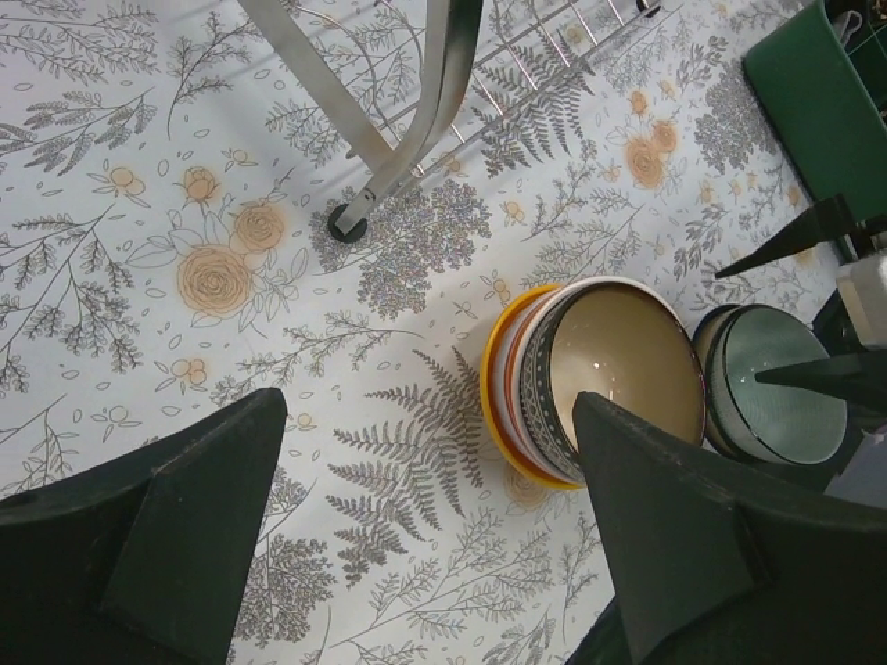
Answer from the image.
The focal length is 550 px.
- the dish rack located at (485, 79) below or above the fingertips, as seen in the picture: Above
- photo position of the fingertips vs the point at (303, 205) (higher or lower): Lower
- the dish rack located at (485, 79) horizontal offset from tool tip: Right by 3.9 cm
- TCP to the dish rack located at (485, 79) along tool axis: 32.5 cm
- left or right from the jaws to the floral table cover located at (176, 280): Left
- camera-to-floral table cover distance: 29.3 cm
